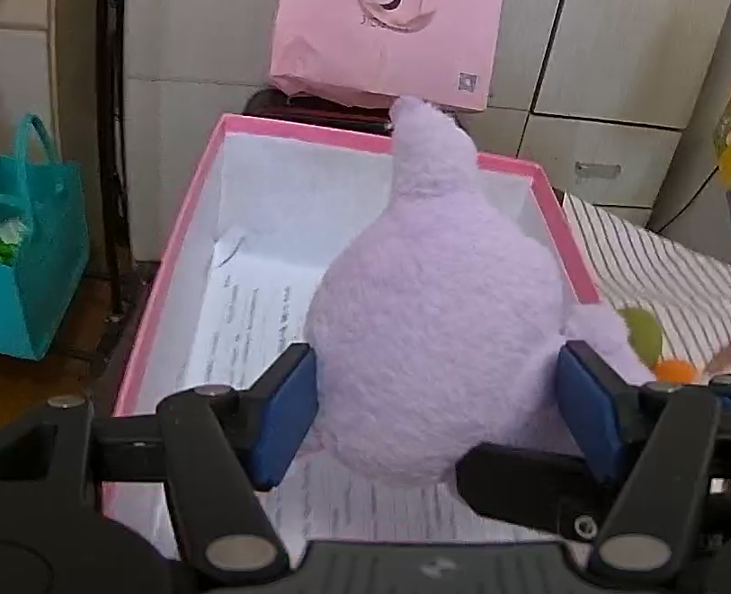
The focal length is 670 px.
### Quick one: depth of pixel (161, 344) (centimeters)? No need to be exact.
27 cm.

### For this photo, is pixel (557, 571) or pixel (709, 138) closer to the camera?
Pixel (557, 571) is closer to the camera.

### Pixel (488, 162) — depth (centimeters)? No need to be exact.
Approximately 41 cm.

### For pixel (686, 378) and pixel (649, 54), whose distance to the camera is larger?
It would be pixel (649, 54).

### How far is pixel (17, 391) from me, looking through this camera (centimeters)? No need to be exact.
Looks like 111 cm.

### What's the straight distance from pixel (161, 344) over to pixel (17, 391) (centimeters)? No need to be exact.
approx 101 cm

